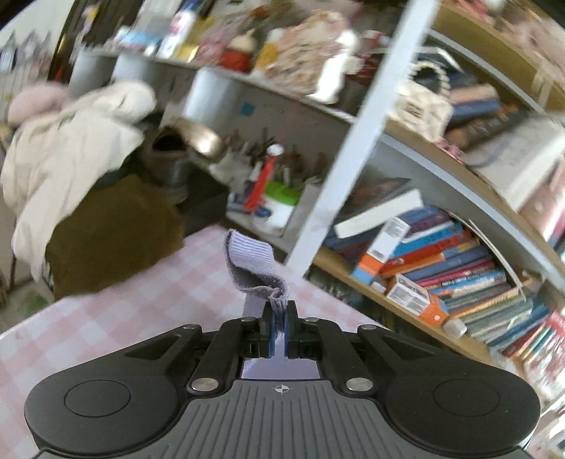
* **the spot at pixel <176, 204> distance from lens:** 43 centimeters
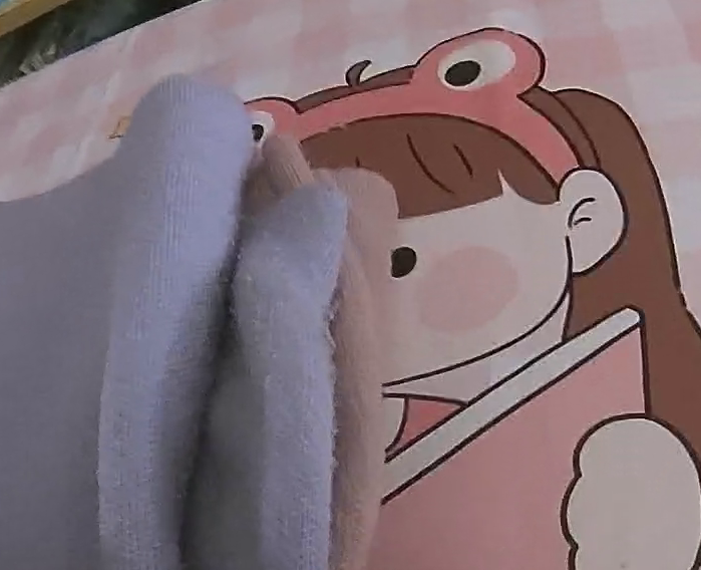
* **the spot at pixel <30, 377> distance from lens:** 18 centimeters
